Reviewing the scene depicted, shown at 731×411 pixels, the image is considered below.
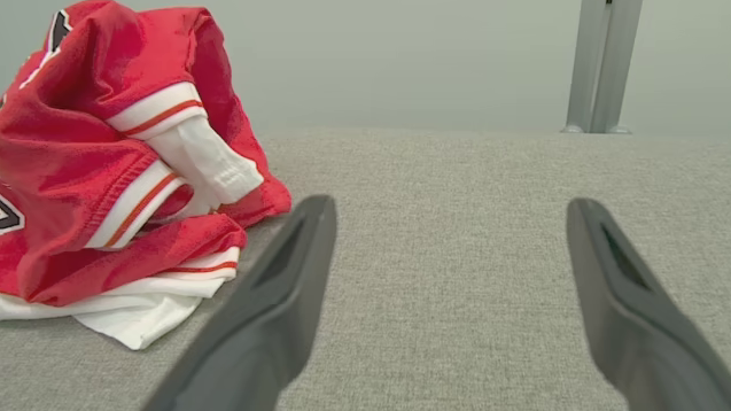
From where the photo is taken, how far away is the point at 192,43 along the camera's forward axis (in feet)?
1.027

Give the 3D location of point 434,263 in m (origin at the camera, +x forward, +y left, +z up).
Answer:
(0.312, -0.038, -0.032)

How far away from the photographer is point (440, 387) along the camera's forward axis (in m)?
0.244

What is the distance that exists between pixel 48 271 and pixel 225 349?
24.5cm

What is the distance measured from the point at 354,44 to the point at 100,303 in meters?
0.538

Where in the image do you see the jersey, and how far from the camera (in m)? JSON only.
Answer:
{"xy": [88, 157], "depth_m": 0.269}

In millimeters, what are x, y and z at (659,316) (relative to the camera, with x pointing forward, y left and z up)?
(75, -41, -16)

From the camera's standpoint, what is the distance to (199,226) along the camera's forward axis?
30.0cm

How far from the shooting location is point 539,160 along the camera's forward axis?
0.411 metres

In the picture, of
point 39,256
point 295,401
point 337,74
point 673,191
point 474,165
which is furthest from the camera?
point 337,74

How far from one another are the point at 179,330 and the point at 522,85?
0.600 metres

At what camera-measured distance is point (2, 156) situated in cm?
25.9

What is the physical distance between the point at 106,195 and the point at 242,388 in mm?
222

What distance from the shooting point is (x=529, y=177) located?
0.388m

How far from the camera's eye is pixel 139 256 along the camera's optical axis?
0.967ft

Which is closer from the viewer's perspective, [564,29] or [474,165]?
[474,165]

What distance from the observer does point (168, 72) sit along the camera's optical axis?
286mm

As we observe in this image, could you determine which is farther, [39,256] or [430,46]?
[430,46]
